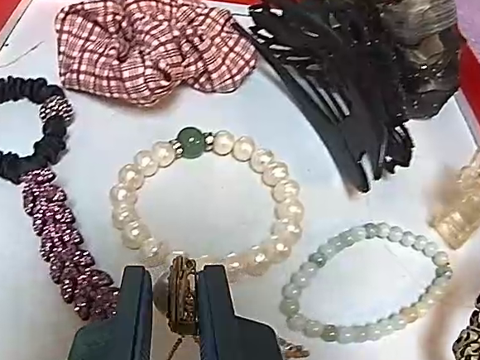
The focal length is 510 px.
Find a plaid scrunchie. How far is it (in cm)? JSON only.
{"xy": [136, 45], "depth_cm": 21.1}
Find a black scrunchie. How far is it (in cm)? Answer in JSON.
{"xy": [39, 91], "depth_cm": 21.8}
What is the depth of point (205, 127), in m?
0.218
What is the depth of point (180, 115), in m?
0.222
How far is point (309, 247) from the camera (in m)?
0.179
